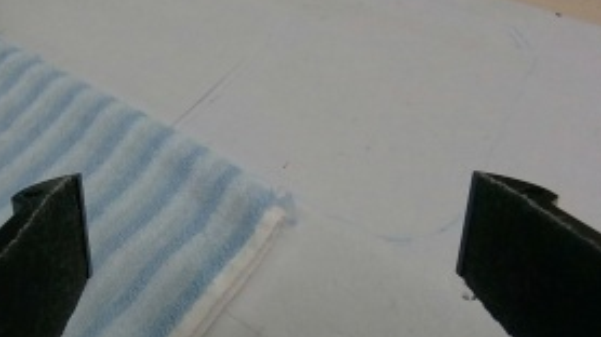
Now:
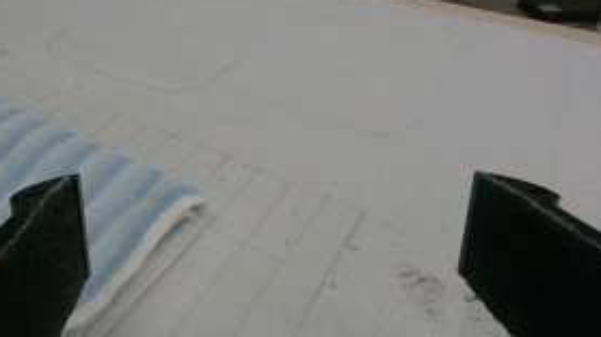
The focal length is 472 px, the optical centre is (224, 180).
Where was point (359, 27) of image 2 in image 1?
[390, 27]
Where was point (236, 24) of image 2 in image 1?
[222, 21]
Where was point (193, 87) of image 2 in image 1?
[146, 136]
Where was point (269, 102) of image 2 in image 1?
[246, 168]
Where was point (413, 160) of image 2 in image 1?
[446, 294]
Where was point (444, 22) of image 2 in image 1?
[511, 20]
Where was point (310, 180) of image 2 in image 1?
[286, 328]
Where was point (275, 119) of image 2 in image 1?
[251, 203]
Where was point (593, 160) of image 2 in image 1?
out of view
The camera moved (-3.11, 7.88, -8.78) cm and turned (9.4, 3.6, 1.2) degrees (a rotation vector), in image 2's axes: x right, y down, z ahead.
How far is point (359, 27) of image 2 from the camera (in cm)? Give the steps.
In image 1: (390, 27)
Lens distortion: small
With the camera's turn undone = (390, 27) rotated by (-9.4, -3.6, -1.2) degrees = (349, 108)
Parallax in y = 108 - 27 = 81 px
Pixels from centre = 108 - 180 = -72 px
Depth = (focal length * move down - pixels from centre * move ahead) / parallax = (472 * 7.88 - (-72) * (-8.78)) / 81 = (3719.36 - 632.16) / 81 = 3087.2 / 81 = 38.1 cm
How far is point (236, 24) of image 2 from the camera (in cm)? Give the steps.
In image 1: (222, 21)
Lens distortion: small
With the camera's turn undone = (222, 21) rotated by (-9.4, -3.6, -1.2) degrees = (190, 104)
Parallax in y = 104 - 24 = 80 px
Pixels from centre = 104 - 180 = -76 px
Depth = (focal length * move down - pixels from centre * move ahead) / parallax = (472 * 7.88 - (-76) * (-8.78)) / 80 = (3719.36 - 667.28) / 80 = 3052.08 / 80 = 38.2 cm
